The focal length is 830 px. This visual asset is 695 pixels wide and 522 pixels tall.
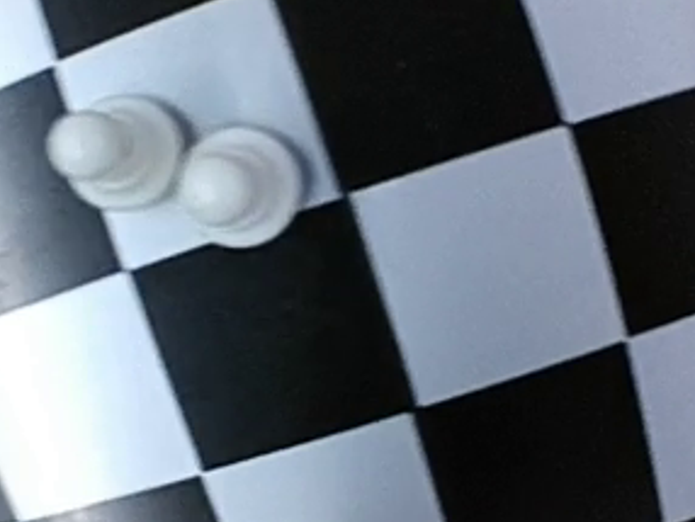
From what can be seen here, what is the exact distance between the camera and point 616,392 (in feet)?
0.377

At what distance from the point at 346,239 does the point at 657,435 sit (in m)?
0.055

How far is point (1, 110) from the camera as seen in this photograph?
0.111 meters

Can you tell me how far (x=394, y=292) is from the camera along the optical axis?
11.3cm

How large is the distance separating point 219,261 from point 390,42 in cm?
3.8

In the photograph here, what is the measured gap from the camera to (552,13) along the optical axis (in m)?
0.109

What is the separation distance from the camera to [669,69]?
0.361 ft

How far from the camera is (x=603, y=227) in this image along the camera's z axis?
11.2 cm

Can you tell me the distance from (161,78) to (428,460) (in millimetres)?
66

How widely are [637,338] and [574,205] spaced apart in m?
0.021

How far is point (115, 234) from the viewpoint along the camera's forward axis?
11.2 cm

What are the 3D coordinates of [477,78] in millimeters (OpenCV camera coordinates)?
(18, -25, 110)

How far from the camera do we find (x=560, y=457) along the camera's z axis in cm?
11.6

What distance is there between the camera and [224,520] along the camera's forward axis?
11.7 centimetres

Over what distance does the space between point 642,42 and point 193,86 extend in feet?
0.207

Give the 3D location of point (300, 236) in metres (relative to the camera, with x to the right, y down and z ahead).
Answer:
(-0.006, -0.003, 0.112)

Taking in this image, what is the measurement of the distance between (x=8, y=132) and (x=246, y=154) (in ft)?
0.117

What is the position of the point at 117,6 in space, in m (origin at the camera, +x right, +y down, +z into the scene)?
(-0.032, -0.036, 0.109)
